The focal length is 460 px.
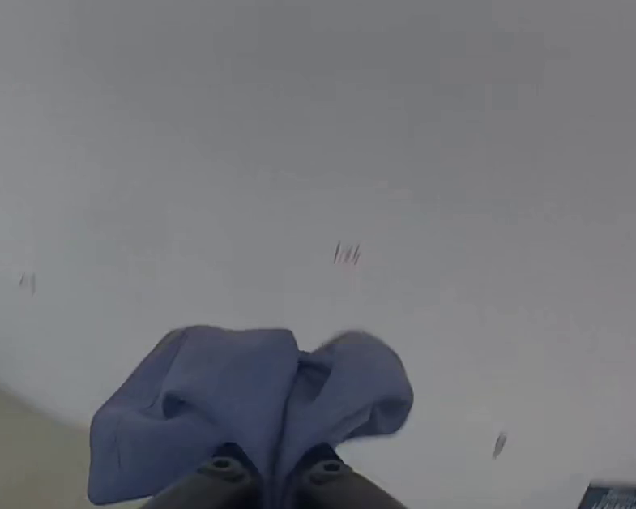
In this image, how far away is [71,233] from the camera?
0.80 m

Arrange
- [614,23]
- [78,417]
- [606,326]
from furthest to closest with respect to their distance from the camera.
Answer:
[78,417] → [606,326] → [614,23]

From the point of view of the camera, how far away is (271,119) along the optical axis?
68.9cm

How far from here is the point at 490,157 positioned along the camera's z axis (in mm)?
647

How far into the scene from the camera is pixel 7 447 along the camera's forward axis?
70.4 cm

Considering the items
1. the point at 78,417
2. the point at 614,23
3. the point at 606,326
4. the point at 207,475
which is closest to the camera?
the point at 207,475

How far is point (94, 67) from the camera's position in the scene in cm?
72.2

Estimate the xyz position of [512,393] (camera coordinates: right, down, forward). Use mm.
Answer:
(328, 233, 713)

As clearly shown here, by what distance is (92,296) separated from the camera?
0.81m

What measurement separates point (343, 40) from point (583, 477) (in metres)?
0.88

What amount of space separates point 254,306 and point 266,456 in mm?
662

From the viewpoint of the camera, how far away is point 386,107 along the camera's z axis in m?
0.66

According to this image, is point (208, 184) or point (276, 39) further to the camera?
point (208, 184)

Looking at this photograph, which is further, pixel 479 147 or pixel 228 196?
pixel 228 196

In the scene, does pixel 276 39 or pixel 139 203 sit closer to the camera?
pixel 276 39

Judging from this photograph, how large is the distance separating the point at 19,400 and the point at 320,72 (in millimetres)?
946

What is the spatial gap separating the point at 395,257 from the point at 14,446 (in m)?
0.80

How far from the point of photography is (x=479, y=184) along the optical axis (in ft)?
2.16

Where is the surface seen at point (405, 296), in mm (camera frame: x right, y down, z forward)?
(137, 65, 710)

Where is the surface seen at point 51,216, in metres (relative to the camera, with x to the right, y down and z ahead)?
(-0.520, -0.073, 0.799)

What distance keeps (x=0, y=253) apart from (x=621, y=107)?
47.58 inches

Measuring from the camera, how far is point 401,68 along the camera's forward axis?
2.101 feet

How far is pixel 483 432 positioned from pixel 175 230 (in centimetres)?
63.4
